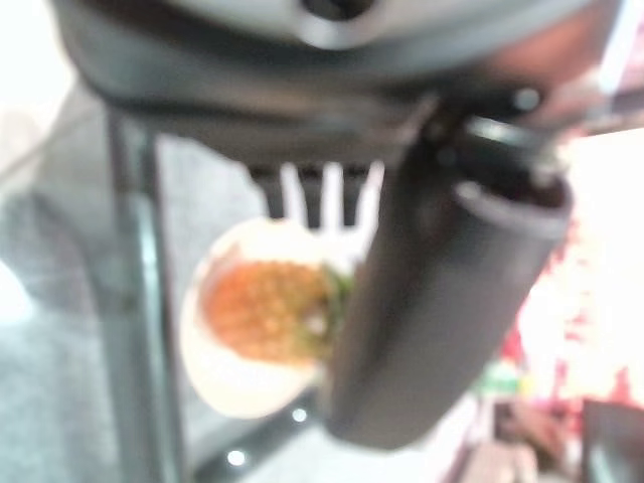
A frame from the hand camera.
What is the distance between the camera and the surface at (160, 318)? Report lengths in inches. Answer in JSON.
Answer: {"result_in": 7.5}
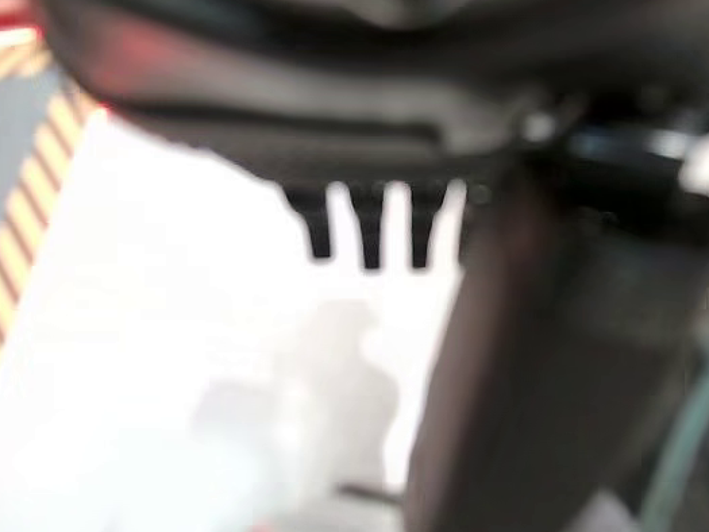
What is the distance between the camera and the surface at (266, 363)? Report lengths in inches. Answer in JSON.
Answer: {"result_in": 18.5}
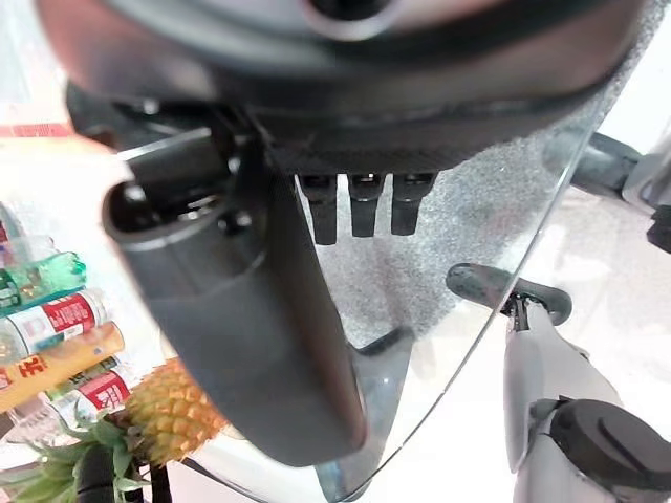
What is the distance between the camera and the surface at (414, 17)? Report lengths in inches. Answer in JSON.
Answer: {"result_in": 1.5}
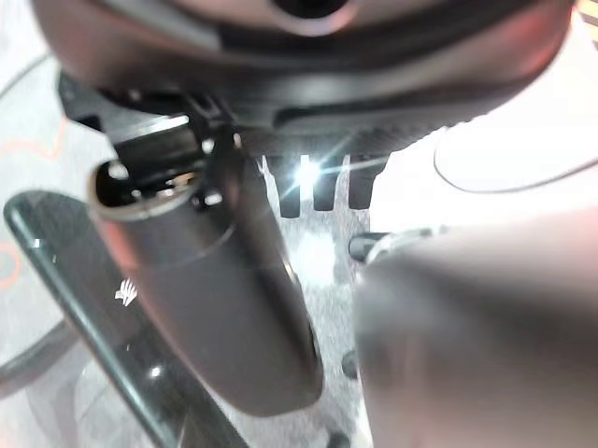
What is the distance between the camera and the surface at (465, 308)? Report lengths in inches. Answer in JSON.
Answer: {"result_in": 3.8}
